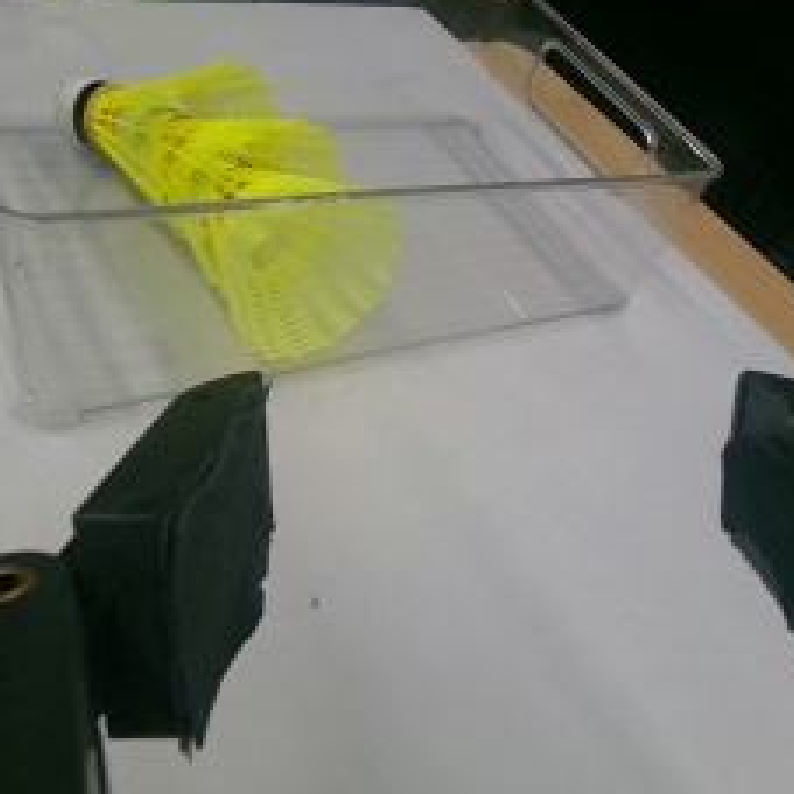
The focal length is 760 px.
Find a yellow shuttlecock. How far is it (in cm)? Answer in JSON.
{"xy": [295, 257], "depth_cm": 21.8}
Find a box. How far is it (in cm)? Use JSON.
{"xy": [519, 155], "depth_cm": 41.5}
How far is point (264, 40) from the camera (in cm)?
33.5
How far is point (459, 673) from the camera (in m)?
0.210
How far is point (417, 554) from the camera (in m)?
0.231
